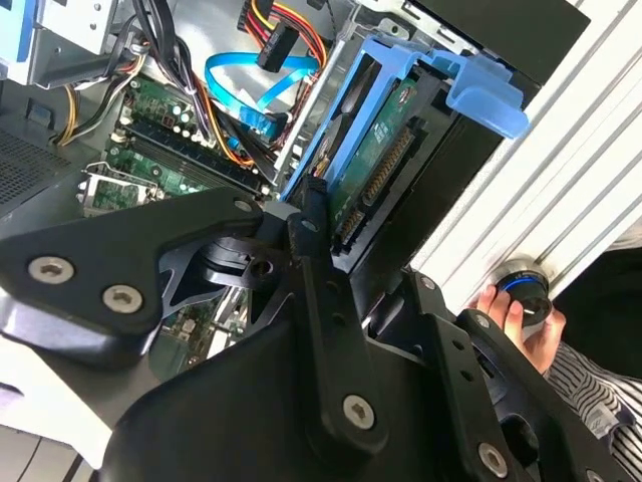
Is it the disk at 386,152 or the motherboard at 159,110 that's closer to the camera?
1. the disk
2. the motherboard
1.
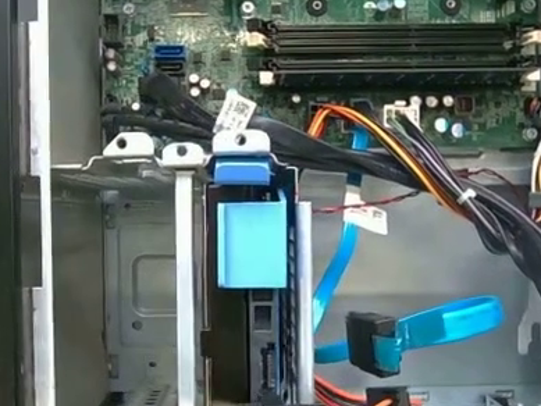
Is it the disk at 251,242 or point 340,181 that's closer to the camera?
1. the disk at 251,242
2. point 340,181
1.
